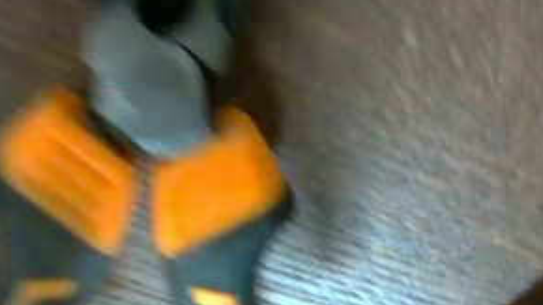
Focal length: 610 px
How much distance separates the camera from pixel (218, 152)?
0.084 metres, roughly.

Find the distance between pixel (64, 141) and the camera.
0.080 metres or so.

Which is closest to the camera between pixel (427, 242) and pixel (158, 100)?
Pixel (158, 100) is closest.

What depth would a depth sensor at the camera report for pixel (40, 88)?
Close to 0.094 metres.

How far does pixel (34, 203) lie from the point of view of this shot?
I'd estimate 0.080 metres.

